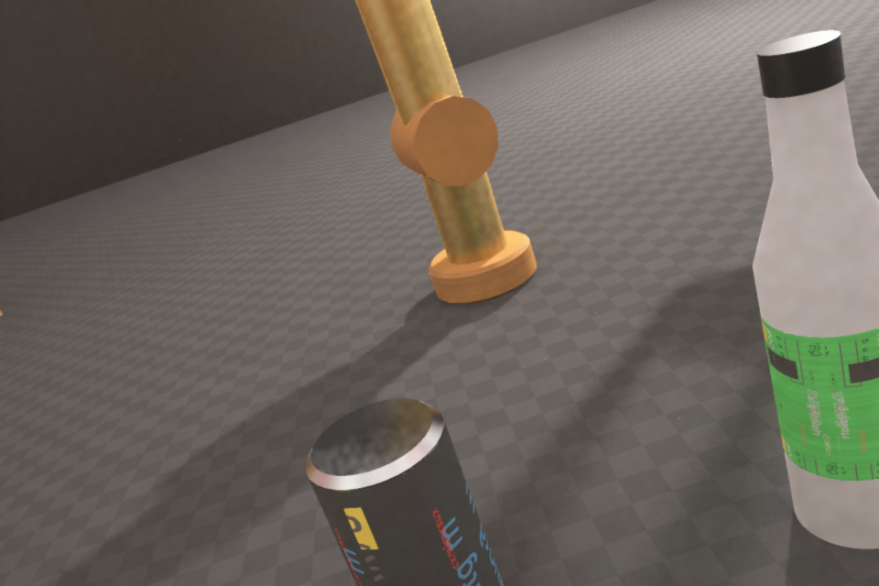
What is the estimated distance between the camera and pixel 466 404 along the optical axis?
59.8cm

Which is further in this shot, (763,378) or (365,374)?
(365,374)

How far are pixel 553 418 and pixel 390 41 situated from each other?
0.365 meters

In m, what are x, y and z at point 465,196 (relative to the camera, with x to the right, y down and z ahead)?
(0.025, -0.092, 0.745)

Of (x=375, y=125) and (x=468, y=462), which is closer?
(x=468, y=462)

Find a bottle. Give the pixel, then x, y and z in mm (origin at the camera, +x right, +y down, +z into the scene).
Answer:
(820, 292), at (155, 0, 318)

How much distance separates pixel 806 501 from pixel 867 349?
0.093 metres

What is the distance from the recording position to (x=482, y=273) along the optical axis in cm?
75.0

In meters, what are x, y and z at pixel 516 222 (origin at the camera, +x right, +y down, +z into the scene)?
(0.094, -0.085, 0.952)

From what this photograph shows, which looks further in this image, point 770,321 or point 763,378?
point 763,378

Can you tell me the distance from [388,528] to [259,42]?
242.0cm

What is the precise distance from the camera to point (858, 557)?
36.3 cm

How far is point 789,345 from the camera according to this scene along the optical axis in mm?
340

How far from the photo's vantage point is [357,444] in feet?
1.147

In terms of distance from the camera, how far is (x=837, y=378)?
332 mm

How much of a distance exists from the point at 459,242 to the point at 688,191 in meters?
0.284

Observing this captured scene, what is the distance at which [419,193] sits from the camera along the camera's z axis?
1.228 meters

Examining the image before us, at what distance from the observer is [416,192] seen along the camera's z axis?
4.070ft
